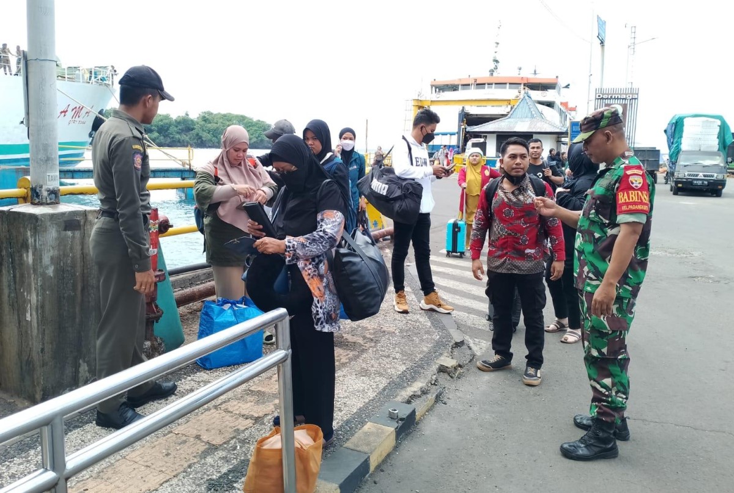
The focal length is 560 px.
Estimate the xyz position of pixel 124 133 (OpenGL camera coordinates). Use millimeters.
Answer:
(-1324, 618, -3051)

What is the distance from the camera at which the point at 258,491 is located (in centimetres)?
244

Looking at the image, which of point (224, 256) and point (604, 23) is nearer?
point (224, 256)

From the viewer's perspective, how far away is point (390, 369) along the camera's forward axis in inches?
171

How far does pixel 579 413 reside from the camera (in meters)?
3.84

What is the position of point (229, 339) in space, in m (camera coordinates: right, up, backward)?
(-0.46, -0.31, -1.87)

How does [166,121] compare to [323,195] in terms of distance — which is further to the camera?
[166,121]

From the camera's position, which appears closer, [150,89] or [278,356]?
[278,356]

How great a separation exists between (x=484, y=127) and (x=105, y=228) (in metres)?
30.9

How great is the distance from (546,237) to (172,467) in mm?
3150

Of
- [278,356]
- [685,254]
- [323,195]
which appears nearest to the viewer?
[278,356]

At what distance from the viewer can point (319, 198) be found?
2889mm

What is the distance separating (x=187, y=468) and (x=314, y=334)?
0.91 m

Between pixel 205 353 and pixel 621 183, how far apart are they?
237 cm

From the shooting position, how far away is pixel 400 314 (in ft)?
19.1

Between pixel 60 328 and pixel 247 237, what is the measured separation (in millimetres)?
1437

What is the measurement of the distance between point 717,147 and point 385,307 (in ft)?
79.2

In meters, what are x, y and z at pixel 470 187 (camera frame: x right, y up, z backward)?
(1.78, 1.01, -9.59)

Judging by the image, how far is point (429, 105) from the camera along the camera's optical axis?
34.9 m

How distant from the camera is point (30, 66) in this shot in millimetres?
3414

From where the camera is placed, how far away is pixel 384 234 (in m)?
9.50

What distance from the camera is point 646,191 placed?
3.01 m

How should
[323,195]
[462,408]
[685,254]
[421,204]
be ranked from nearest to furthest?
1. [323,195]
2. [462,408]
3. [421,204]
4. [685,254]
